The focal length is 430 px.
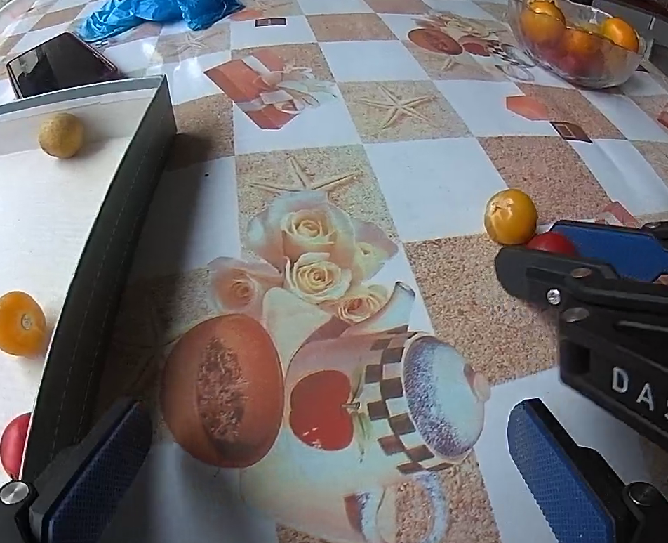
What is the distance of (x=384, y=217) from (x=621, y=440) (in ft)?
0.425

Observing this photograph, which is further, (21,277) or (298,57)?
(298,57)

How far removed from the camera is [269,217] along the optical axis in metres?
0.177

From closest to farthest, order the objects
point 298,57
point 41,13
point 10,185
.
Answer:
point 10,185 → point 298,57 → point 41,13

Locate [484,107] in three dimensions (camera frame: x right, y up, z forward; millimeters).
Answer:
(92, 100, 240)

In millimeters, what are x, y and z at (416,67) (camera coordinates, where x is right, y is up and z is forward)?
(56, 138, 267)

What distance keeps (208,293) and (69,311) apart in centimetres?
5.4

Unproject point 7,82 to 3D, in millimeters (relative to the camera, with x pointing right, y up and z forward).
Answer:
(-288, 168, 275)

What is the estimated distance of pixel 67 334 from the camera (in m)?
0.107

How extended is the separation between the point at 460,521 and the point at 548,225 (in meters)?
0.135

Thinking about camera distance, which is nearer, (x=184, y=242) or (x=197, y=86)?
(x=184, y=242)

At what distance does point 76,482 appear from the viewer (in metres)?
0.068

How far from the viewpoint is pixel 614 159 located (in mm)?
220

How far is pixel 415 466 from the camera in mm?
119

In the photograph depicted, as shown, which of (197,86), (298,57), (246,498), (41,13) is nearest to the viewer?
(246,498)

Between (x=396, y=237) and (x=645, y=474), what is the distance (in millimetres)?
135

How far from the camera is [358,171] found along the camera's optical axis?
197 millimetres

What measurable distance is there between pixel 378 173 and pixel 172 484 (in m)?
0.155

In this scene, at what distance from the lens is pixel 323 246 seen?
0.169 metres

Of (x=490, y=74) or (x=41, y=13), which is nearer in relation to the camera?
(x=490, y=74)

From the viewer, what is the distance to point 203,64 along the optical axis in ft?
0.872

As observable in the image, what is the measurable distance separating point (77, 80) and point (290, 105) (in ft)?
0.545

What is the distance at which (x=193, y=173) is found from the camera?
0.195 metres
